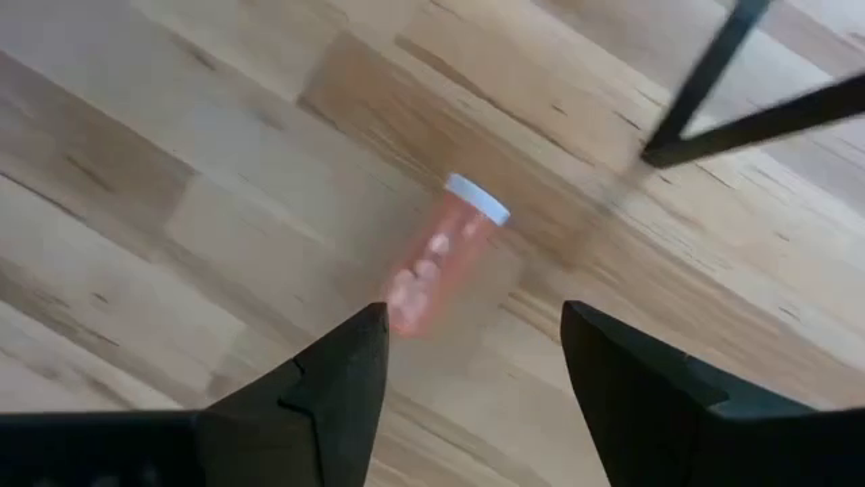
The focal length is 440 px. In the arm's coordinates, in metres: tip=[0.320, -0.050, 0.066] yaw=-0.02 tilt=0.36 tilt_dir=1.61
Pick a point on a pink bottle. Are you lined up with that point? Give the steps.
Pink bottle: pixel (439, 257)
Spot straight below the gripper: (470, 286)
Error right in the image ≈ -0.013 m
Error up in the image ≈ 0.013 m
Image right, in the arm's axes = (cos(yaw), sin(yaw)) = (cos(-0.02), sin(-0.02)) = (1.000, -0.020)
Image up, in the arm's axes = (-sin(yaw), cos(yaw)) = (0.020, 1.000)
Move = error right · image right + error up · image up = -0.013 · (1.000, -0.020) + 0.013 · (0.020, 1.000) = (-0.013, 0.013) m
New position = tip + move = (0.320, -0.050) + (-0.013, 0.013) = (0.307, -0.037) m
Length of the move = √((-0.013)² + 0.013²) = 0.018 m
Lined up (within 0.02 m)? 0.018 < 0.02, so yes
